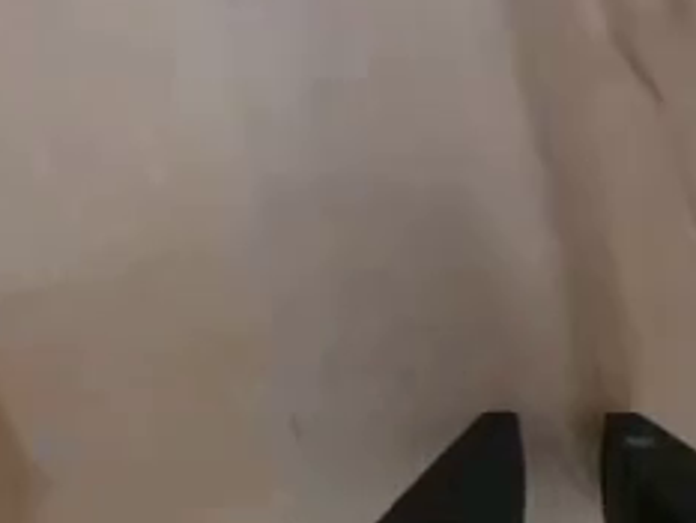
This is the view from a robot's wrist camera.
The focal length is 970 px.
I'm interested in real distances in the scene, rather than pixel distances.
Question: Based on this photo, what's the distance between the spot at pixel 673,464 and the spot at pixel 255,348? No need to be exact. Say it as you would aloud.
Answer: fifty millimetres

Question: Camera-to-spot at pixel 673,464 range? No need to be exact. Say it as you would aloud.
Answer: eighty-six millimetres

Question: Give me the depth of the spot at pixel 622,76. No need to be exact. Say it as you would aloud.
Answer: ninety-nine millimetres

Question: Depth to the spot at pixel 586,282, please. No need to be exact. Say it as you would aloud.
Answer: one hundred four millimetres

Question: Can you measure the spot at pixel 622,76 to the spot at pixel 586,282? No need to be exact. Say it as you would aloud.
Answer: twenty-two millimetres

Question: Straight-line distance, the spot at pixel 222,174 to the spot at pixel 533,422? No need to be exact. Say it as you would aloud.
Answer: forty-four millimetres

